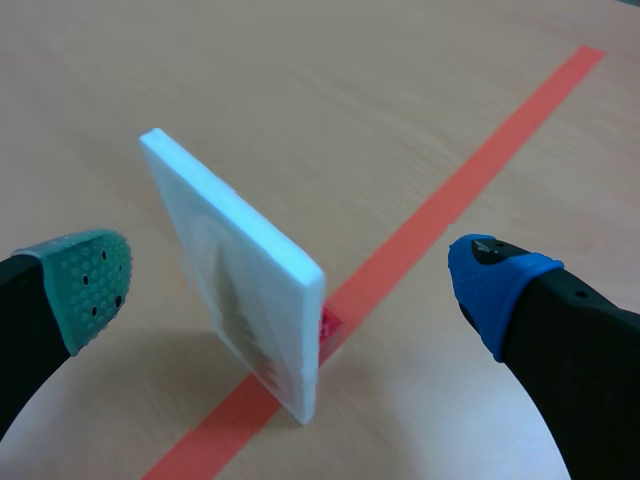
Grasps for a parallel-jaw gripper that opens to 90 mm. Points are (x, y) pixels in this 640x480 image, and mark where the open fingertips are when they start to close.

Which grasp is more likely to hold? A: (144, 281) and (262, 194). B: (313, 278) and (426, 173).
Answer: A

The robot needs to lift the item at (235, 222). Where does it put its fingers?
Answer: [[159, 331], [306, 211]]

